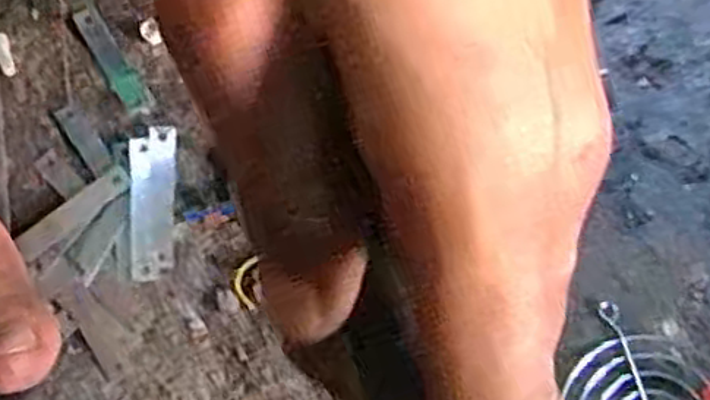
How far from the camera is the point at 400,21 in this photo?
0.420 feet

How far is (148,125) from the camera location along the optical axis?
41.6cm

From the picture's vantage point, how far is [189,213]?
40.1 centimetres

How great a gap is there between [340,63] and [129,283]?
0.273 m

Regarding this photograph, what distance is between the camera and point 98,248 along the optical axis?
1.291 ft

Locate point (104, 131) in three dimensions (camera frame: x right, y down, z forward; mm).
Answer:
(-110, -29, 416)

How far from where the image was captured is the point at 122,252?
392 millimetres

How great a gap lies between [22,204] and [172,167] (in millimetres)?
67

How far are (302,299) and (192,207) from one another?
0.236 metres

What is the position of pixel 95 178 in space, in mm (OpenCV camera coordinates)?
(-112, -9, 407)

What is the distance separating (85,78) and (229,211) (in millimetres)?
95

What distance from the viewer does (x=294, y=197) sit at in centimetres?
16.0

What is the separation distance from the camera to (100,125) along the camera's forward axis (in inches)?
16.44

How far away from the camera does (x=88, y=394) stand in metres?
0.368

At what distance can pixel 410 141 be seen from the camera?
0.129m

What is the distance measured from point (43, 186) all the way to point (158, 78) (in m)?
0.070

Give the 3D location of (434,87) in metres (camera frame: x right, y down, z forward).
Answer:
(0.011, -0.015, 0.128)
